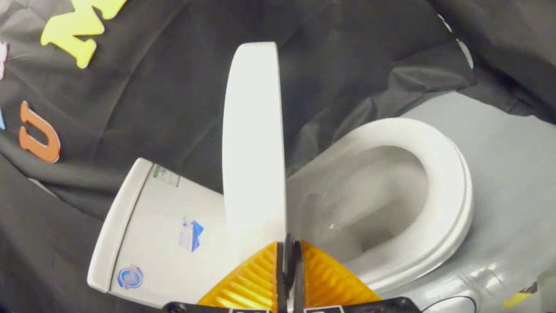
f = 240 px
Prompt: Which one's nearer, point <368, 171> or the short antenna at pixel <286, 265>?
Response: short antenna not found

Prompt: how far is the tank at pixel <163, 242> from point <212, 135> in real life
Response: 68.6 cm

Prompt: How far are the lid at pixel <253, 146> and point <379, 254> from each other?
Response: 26.9 cm

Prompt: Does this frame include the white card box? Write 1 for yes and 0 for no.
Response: 0

